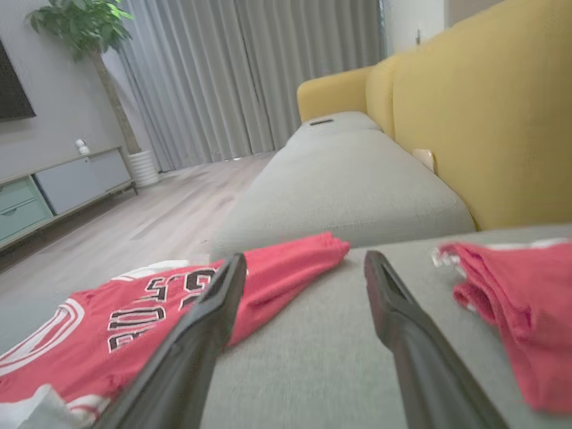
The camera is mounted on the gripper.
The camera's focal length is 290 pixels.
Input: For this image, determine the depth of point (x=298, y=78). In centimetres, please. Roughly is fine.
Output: 347 cm
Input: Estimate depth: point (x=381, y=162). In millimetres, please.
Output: 822 mm
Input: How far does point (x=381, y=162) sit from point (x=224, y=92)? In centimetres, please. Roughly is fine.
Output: 326 cm
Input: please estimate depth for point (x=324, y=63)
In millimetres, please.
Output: 3372 mm
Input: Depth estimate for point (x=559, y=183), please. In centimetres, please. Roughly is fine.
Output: 42 cm
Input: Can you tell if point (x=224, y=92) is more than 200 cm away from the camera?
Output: yes
